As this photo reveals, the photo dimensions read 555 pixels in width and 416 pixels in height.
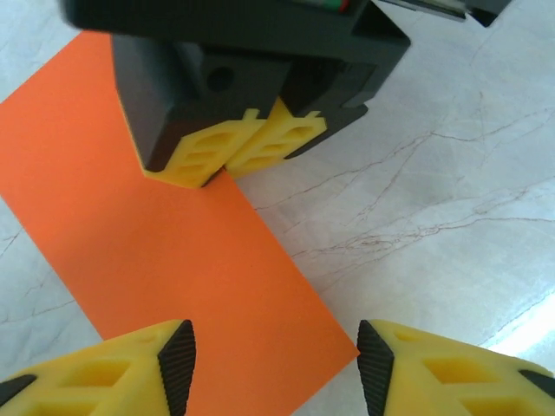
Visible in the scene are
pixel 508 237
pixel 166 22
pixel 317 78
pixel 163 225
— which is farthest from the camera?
pixel 163 225

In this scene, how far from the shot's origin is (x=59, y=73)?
0.16m

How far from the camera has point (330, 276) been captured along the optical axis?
13.3cm

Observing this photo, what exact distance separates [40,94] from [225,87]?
0.14 meters

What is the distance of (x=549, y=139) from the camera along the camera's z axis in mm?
124

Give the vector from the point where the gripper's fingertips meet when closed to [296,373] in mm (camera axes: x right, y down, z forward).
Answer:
(8, 26, 35)

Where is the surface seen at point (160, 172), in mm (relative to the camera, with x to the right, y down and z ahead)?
(-33, -11, 100)

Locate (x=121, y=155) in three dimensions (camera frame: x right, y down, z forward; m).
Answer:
(-0.068, -0.024, 0.152)

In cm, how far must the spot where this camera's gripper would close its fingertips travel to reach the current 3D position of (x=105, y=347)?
4.2

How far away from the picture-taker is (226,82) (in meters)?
0.07

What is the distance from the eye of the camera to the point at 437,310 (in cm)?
12.4

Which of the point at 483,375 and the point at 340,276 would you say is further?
the point at 340,276

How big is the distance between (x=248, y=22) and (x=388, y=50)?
3.7 centimetres

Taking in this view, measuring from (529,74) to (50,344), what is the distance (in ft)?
0.76

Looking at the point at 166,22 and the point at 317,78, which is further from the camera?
the point at 317,78

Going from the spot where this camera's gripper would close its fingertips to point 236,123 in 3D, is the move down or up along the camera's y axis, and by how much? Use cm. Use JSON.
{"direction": "up", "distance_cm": 5.6}

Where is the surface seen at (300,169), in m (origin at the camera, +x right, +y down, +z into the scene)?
(0.012, -0.017, 0.142)

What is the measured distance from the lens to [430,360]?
0.07 metres

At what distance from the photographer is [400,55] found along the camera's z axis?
3.05 inches

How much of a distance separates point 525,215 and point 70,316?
19.3cm

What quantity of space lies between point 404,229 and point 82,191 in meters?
0.14

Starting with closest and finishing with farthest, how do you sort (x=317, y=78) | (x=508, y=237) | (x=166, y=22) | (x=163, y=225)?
(x=166, y=22)
(x=317, y=78)
(x=508, y=237)
(x=163, y=225)

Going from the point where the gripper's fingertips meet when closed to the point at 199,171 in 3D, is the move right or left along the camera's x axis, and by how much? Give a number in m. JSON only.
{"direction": "left", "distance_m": 0.025}

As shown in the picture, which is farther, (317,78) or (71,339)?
(71,339)

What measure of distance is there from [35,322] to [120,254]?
5.7 centimetres

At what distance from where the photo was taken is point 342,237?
135 millimetres

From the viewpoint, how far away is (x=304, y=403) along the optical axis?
0.13 meters
